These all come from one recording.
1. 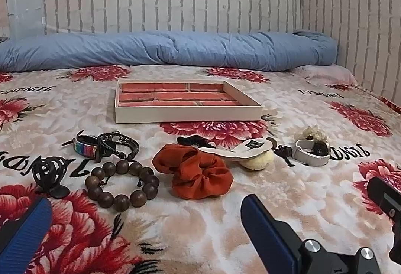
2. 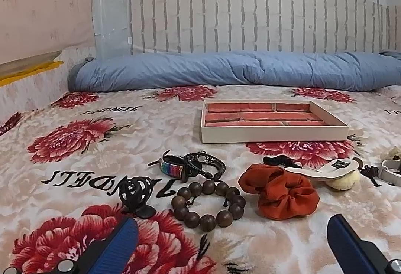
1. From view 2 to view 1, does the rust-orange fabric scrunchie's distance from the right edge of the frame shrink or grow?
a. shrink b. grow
b
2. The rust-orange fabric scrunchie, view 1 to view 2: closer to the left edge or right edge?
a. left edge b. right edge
b
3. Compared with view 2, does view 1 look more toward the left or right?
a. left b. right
b
